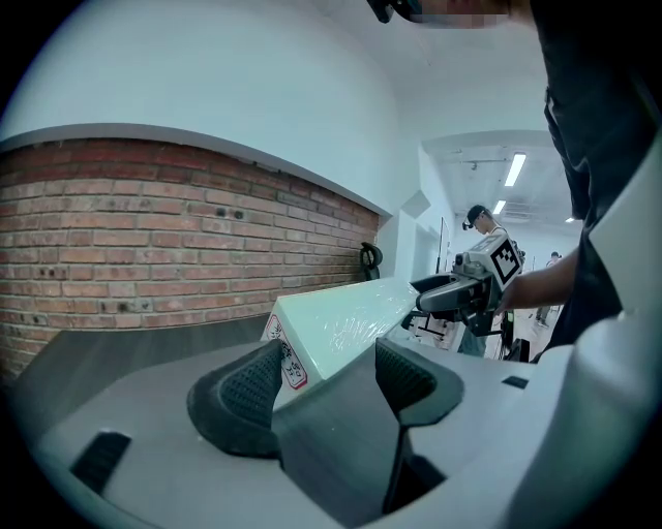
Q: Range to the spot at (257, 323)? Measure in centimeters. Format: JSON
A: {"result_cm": 60.8}
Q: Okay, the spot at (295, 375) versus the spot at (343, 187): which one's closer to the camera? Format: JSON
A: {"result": "spot at (295, 375)"}
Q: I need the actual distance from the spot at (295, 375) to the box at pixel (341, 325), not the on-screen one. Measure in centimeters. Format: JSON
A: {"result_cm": 4.3}
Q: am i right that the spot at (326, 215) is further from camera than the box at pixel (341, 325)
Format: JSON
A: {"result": true}
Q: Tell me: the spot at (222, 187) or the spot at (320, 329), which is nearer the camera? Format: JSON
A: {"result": "spot at (320, 329)"}
